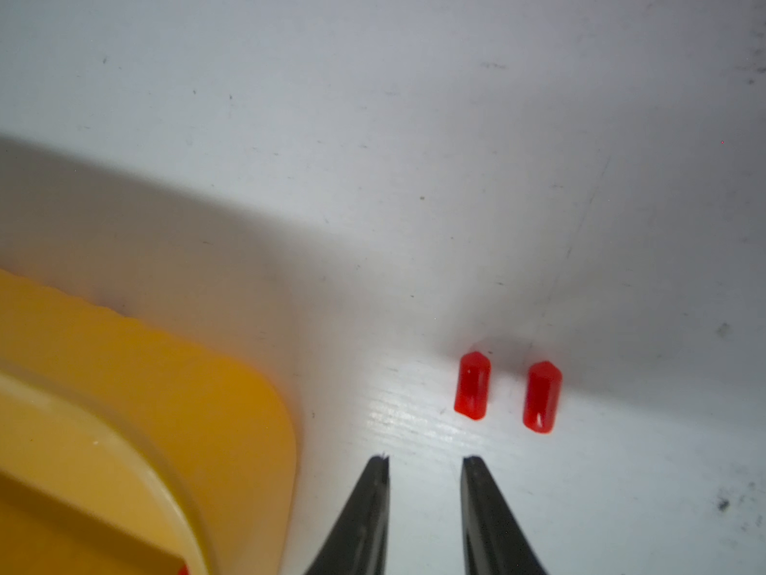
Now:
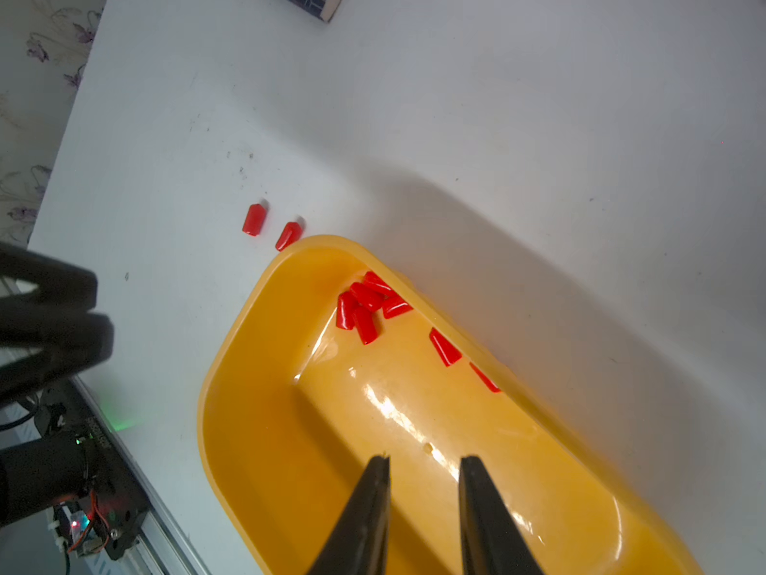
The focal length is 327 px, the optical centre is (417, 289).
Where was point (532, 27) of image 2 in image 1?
out of view
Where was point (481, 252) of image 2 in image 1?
[39, 177]
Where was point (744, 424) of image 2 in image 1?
[335, 244]
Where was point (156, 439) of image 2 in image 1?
out of view
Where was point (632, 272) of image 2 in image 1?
[177, 124]
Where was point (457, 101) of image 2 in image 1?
out of view
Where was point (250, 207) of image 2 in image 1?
out of view
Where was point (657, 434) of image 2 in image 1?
[274, 298]
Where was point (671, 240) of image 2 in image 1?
[194, 66]
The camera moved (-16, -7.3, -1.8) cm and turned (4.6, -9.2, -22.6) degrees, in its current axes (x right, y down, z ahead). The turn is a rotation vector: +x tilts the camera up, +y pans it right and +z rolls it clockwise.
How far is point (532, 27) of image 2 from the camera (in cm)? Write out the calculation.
Match in image 1: out of view, so can't triangulate
Depth by eye ≈ 19.3 cm
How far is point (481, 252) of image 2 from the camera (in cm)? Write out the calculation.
Match in image 1: (39, 177)
Lens distortion: small, but non-square pixels can throw off triangulation
Depth by eye ≈ 20.0 cm
